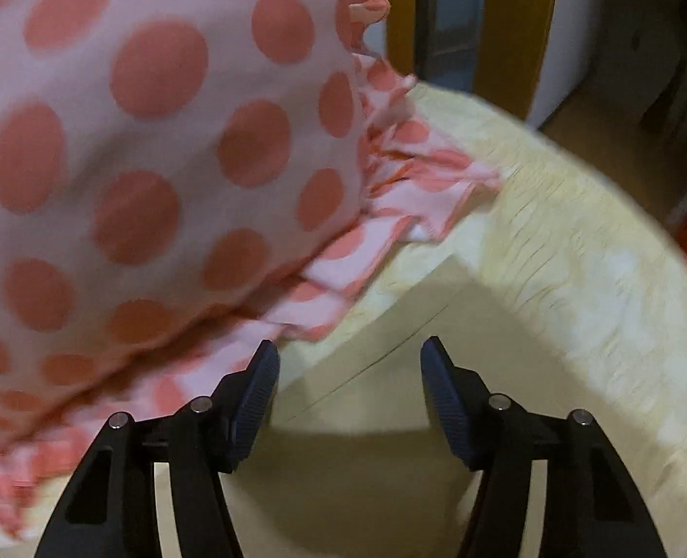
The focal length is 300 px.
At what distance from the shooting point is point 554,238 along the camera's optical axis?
0.167 meters

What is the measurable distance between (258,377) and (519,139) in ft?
0.966

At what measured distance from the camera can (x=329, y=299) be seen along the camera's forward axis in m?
0.149

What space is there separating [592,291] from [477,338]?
9.4 centimetres

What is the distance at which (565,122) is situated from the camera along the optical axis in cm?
138.8

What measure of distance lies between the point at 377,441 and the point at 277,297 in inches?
3.28

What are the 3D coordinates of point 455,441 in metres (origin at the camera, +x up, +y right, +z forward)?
(-0.050, 0.034, 0.078)

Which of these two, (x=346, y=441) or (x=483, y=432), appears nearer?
(x=483, y=432)

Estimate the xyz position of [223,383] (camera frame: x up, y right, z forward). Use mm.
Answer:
(-35, -40, 91)

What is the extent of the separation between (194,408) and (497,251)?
6.74 inches

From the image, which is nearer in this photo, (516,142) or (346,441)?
(346,441)

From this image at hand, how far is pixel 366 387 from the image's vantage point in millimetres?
131

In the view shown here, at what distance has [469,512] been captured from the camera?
0.092 meters

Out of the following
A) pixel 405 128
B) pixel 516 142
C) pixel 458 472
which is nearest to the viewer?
pixel 458 472

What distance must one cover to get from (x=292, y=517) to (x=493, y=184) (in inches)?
9.12

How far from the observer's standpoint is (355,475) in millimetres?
110

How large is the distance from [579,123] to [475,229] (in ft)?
7.321

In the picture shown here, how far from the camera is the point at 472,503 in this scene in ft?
0.311

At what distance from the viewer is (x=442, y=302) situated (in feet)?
0.483

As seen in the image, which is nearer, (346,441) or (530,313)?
(346,441)

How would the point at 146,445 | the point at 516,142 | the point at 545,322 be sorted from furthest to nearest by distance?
the point at 516,142 > the point at 545,322 > the point at 146,445

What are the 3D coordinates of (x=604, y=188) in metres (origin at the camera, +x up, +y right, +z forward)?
(0.083, 0.245, 0.193)

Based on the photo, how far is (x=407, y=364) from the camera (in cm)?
13.5
